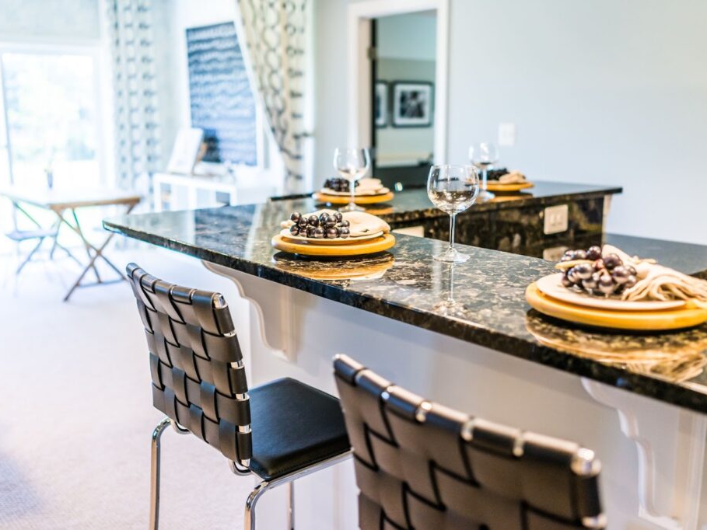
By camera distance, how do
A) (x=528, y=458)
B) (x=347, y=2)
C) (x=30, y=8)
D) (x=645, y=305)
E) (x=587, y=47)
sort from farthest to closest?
1. (x=30, y=8)
2. (x=347, y=2)
3. (x=587, y=47)
4. (x=645, y=305)
5. (x=528, y=458)

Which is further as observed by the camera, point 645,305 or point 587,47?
point 587,47

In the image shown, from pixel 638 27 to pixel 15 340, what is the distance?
3.90 m

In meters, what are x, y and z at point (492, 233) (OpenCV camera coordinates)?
(0.54, -0.12, 2.80)

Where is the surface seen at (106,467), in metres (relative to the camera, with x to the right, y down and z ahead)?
(-0.99, 0.82, 2.92)

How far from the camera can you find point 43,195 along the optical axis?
5.46m

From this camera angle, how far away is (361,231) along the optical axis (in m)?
1.81

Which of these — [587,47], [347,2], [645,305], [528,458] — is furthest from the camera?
[347,2]

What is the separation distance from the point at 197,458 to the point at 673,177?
8.30 ft

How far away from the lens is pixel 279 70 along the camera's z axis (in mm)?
5340

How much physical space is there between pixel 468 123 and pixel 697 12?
4.73 feet

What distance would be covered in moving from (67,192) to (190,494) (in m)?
3.66

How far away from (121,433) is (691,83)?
3.02 metres

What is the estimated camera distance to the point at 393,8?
4715 millimetres

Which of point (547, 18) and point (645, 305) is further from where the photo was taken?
point (547, 18)

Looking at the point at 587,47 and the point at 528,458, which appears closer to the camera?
the point at 528,458

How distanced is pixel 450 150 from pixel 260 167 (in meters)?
2.22

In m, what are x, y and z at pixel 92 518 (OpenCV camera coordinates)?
(-0.92, 0.90, 2.57)

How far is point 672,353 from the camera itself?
1.06 metres

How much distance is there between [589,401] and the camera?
1.29 metres

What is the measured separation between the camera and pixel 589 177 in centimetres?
379

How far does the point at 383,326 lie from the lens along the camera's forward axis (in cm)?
171

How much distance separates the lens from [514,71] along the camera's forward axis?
13.4 feet
